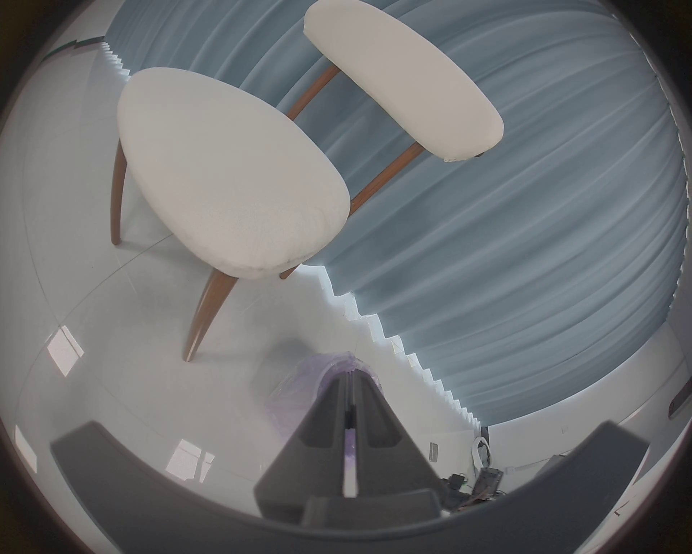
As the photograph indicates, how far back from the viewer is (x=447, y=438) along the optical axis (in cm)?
94.2

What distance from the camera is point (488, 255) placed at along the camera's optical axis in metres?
0.565

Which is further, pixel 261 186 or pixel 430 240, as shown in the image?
pixel 430 240

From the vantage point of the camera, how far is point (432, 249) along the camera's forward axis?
680 mm

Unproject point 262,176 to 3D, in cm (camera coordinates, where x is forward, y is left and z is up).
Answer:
(16.7, 8.4, 10.2)

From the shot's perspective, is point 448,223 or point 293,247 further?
point 448,223

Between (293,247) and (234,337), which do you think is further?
(234,337)

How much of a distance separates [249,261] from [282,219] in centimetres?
5.5

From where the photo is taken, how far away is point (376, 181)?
400mm

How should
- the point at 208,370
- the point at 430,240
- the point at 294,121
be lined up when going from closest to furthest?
the point at 208,370 → the point at 294,121 → the point at 430,240

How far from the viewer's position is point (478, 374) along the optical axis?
38.43 inches

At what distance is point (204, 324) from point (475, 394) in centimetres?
171.8

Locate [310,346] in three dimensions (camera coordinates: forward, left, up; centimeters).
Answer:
(64.4, 12.7, -24.8)

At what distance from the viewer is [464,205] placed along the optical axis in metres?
0.492

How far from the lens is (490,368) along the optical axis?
0.920 metres

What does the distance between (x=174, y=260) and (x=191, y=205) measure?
1.627ft

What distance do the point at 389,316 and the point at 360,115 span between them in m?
0.842

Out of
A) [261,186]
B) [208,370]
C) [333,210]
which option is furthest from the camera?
[208,370]

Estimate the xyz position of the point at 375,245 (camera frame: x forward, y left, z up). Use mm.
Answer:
(685, -111, 122)

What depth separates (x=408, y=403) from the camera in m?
0.867

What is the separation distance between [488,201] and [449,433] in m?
1.500

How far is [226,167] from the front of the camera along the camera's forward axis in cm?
13.6

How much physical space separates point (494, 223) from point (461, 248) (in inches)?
5.95
